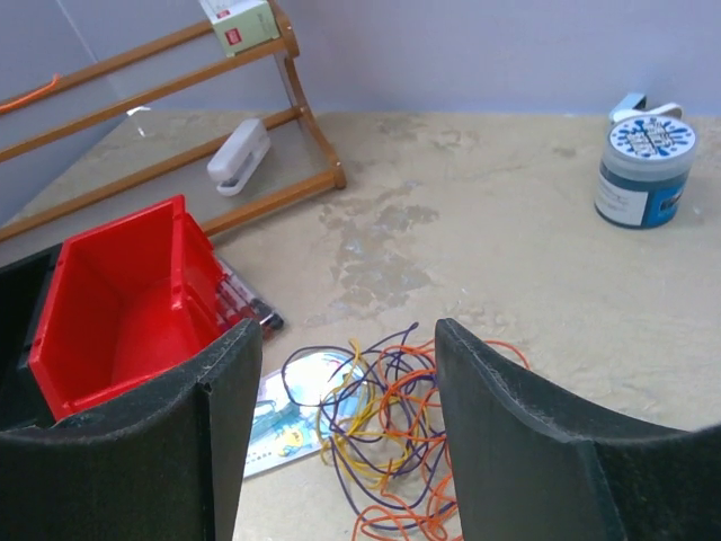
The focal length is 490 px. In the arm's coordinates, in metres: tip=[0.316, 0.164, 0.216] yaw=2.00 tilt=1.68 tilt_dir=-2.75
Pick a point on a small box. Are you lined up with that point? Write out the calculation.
Small box: pixel (246, 25)
Spot straight below the gripper: (437, 539)
Gap right in the image ≈ -0.100 m
Gap up in the image ≈ 0.385 m
Image right, in the arm's axes = (cos(yaw), sin(yaw)) = (cos(2.00), sin(2.00)) = (-0.416, 0.909)
Image up, in the arm's axes = (-sin(yaw), cos(yaw)) = (-0.909, -0.416)
Move = gap right × image right + gap up × image up = -0.100 × (-0.416, 0.909) + 0.385 × (-0.909, -0.416) = (-0.308, -0.251) m
New position = tip + move = (0.316, 0.164) + (-0.308, -0.251) = (0.008, -0.087) m
Length of the move = √((-0.308)² + (-0.251)²) = 0.397 m
Lined up (within 0.02 m)? 0.397 ≥ 0.02, so no
